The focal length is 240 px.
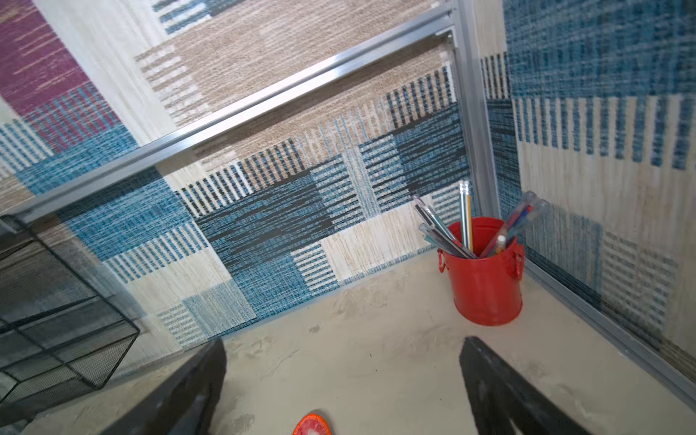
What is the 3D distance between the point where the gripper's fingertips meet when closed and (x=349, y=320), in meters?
0.386

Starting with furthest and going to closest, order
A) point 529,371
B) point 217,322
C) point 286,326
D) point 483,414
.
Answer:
point 217,322 → point 286,326 → point 529,371 → point 483,414

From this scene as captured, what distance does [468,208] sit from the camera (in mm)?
365

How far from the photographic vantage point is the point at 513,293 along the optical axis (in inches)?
12.96

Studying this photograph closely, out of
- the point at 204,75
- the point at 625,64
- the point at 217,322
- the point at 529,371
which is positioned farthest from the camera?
the point at 217,322

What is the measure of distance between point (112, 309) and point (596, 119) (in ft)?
2.871

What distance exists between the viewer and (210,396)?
0.085 metres

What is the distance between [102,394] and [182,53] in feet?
2.323

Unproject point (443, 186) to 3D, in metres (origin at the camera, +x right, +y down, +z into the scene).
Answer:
(0.206, -0.055, 0.503)

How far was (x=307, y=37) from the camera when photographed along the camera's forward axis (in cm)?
38.8

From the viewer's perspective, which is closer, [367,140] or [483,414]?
[483,414]

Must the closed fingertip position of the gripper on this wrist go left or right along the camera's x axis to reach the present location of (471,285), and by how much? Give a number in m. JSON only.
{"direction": "right", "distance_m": 0.172}

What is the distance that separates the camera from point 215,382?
3.49 inches

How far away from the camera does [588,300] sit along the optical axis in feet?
1.178

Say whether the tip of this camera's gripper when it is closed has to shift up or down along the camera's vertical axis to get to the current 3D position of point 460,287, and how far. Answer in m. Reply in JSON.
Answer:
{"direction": "down", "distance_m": 0.045}

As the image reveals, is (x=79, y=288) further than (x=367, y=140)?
Yes

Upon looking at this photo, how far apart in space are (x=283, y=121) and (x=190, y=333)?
51.4 cm

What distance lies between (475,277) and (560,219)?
16.5 cm

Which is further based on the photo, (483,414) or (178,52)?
(178,52)

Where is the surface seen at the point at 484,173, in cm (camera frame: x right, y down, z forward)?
(27.4, -7.6, 47.4)

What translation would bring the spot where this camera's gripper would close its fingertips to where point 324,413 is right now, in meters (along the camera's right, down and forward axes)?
(-0.027, 0.207, 0.244)

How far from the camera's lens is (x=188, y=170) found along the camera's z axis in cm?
45.9

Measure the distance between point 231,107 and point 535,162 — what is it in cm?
48.5

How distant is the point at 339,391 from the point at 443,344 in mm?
165

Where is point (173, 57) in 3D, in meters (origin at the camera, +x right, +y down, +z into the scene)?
(-0.270, -0.234, 0.387)

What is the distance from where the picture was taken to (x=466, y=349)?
0.306ft

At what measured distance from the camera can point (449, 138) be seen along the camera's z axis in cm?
46.8
